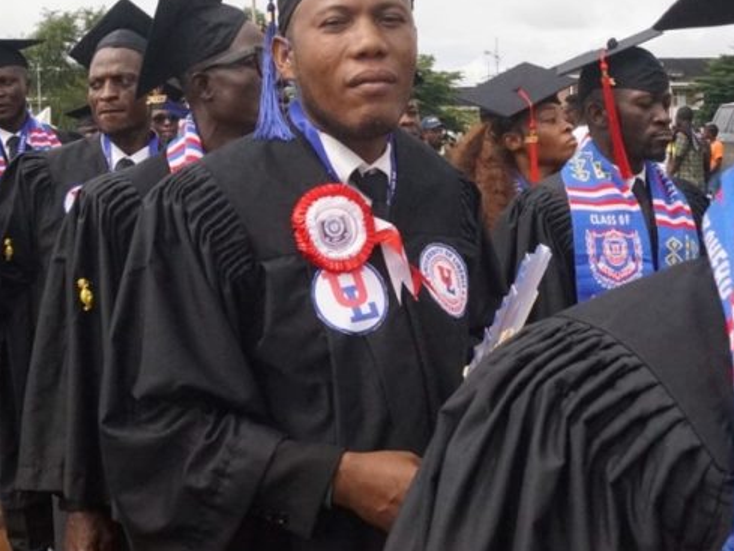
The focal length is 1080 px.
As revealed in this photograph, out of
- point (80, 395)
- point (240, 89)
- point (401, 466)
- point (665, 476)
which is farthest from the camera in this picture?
point (240, 89)

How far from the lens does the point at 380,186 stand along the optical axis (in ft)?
7.85

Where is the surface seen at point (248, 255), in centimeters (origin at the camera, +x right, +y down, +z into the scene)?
(-24, -4, 220)

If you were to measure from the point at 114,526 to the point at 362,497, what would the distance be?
0.96 meters

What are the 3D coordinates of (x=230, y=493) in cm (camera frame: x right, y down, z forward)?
(-26, 42, 205)

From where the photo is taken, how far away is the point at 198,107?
344 cm

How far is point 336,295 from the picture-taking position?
7.06ft

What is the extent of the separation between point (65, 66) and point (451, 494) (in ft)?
187

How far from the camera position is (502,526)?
1.22 meters

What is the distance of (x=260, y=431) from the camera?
2064 millimetres

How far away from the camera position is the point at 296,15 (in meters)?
2.39

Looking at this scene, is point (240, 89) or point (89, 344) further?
point (240, 89)

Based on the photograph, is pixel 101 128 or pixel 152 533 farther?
pixel 101 128

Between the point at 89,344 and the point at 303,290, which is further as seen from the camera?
the point at 89,344

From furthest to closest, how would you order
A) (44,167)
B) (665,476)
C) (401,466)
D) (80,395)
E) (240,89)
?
(44,167) → (240,89) → (80,395) → (401,466) → (665,476)

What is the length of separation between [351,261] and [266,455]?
43 centimetres

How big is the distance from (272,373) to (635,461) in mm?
1061

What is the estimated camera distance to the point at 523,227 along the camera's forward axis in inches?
170

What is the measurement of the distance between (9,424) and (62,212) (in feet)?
3.24

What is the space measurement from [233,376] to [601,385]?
101cm

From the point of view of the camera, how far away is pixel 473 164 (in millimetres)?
5588

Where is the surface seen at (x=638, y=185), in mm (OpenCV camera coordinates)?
(1062, -358, 4423)

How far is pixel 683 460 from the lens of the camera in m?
1.18
